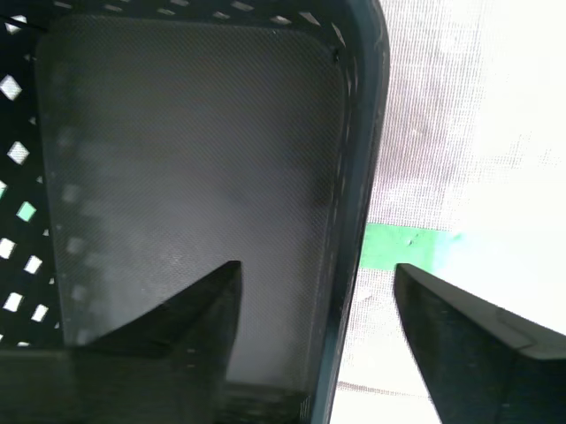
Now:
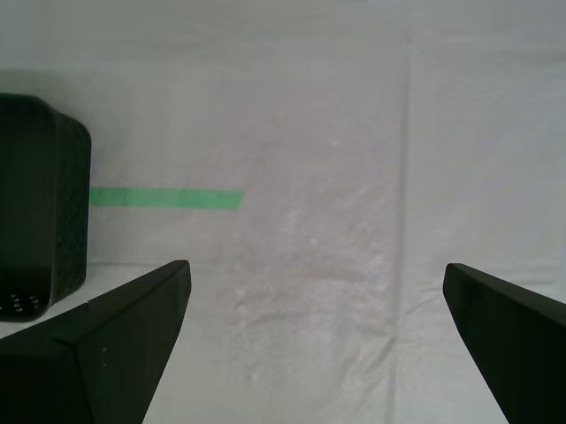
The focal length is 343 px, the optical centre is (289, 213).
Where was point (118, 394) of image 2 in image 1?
on the gripper
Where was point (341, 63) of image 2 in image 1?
out of view
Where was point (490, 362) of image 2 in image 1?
on the gripper
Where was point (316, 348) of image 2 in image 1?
out of view
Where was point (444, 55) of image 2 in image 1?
out of view
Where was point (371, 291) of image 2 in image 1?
out of view
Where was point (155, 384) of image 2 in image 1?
on the gripper
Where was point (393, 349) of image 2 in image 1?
out of view
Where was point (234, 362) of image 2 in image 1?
out of view
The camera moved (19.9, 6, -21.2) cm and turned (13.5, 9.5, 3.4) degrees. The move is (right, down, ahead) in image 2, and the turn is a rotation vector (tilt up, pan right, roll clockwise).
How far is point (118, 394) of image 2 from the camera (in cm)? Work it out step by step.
In image 1: it moves with the camera, so can't triangulate
Depth ≈ 6.9 cm
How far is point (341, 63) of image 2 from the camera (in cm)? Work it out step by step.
In image 1: out of view, so can't triangulate
Depth ≈ 33.9 cm
